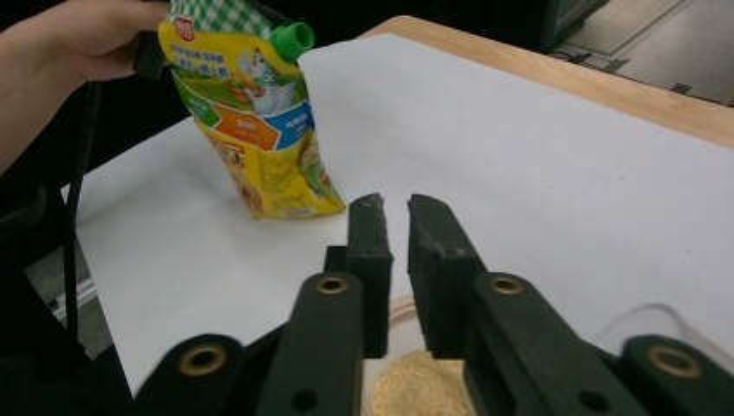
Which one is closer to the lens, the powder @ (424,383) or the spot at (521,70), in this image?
The powder @ (424,383)
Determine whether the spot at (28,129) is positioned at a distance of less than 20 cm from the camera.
No
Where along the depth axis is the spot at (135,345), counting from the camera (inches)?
~12 in
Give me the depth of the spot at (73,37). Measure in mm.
~319 mm
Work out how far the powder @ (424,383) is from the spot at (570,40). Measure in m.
~1.86 m
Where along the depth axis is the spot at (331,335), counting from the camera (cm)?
~6 cm
